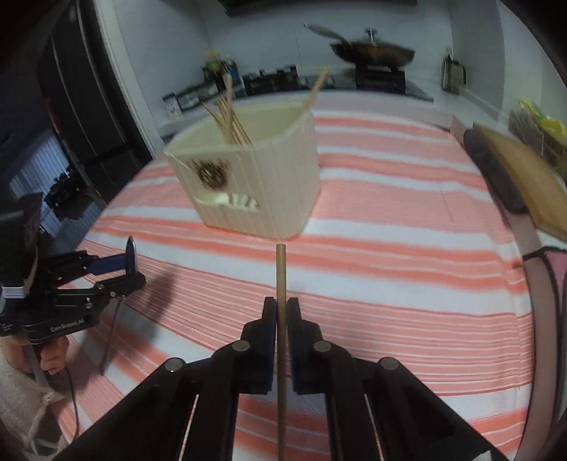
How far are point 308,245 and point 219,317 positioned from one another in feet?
0.41

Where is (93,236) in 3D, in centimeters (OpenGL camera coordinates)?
(-44.1, 2.0, -37.5)

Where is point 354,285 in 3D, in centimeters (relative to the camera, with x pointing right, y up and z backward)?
(7.3, -4.0, -20.3)

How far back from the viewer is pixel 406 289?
0.19 metres

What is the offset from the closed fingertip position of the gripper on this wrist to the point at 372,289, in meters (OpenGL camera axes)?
(0.089, -0.007, -0.067)

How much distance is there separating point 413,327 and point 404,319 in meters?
0.01

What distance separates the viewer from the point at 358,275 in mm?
209

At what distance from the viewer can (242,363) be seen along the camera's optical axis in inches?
2.63

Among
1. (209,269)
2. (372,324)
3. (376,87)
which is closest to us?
(372,324)

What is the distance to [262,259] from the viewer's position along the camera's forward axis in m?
0.25

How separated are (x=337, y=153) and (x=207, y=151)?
0.25 meters

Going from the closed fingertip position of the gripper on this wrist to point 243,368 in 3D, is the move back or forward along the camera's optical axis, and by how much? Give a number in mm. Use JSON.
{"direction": "back", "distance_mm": 64}

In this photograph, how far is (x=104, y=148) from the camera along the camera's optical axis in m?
0.79

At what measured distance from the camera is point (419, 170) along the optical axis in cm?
29.5

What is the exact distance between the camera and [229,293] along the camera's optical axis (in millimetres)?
226

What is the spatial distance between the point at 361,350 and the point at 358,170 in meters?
0.27

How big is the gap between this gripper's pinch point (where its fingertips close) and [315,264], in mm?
107

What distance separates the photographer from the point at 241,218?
0.820 feet

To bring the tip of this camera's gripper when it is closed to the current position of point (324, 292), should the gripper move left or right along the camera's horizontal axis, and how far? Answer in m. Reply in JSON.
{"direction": "right", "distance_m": 0.043}

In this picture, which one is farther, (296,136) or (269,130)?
(269,130)

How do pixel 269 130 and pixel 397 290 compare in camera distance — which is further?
pixel 269 130

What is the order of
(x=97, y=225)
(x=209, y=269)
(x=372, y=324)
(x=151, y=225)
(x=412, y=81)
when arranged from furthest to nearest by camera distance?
(x=412, y=81) > (x=97, y=225) > (x=151, y=225) > (x=209, y=269) > (x=372, y=324)

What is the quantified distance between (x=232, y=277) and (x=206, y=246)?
0.07 metres

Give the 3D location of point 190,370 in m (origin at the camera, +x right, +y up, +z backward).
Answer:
(-0.032, -0.044, -0.063)

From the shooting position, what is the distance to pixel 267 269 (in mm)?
236

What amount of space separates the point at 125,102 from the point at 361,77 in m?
0.88
